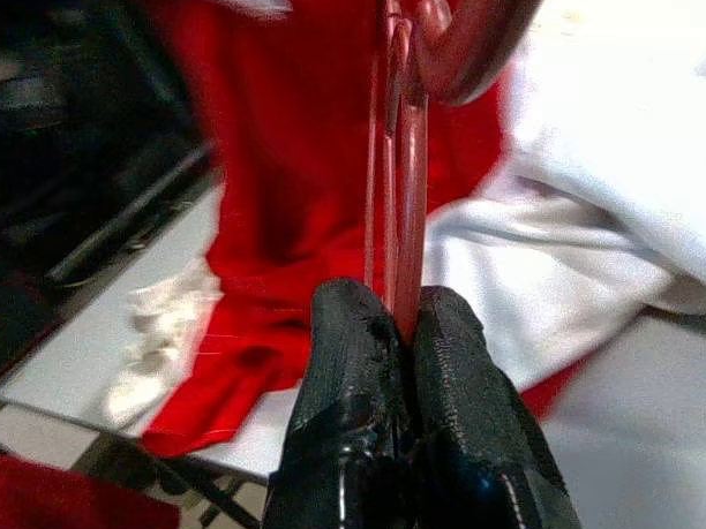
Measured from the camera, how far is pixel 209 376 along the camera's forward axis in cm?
31.3

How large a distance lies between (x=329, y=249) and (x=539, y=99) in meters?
0.15

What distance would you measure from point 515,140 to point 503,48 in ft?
0.49

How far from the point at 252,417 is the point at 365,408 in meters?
0.25

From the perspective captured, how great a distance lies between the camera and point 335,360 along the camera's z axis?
6.8cm

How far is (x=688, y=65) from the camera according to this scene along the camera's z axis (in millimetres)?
202

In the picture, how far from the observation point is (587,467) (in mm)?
173

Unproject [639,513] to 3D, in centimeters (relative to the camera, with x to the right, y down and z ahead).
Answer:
(9.5, 8.3, 15.5)

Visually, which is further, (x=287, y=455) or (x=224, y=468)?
(x=224, y=468)

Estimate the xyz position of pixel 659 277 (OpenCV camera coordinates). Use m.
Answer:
(0.111, 0.005, 0.170)

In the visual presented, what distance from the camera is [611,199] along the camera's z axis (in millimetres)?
165

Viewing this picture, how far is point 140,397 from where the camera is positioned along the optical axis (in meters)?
0.36

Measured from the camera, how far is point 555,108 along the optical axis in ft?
0.58

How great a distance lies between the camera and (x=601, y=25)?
233 millimetres

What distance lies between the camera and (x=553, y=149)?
175 millimetres

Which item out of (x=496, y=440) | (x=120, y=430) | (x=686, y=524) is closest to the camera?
(x=496, y=440)

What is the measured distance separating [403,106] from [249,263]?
0.24m

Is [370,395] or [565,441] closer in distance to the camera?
[370,395]

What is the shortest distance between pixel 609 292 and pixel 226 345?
0.815 ft

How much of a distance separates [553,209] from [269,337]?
0.613 ft

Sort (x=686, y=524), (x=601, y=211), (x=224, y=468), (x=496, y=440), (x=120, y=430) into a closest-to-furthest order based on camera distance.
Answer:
(x=496, y=440) < (x=686, y=524) < (x=601, y=211) < (x=224, y=468) < (x=120, y=430)

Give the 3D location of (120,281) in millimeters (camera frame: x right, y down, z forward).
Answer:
(-292, 22, 585)

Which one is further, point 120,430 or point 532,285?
point 120,430
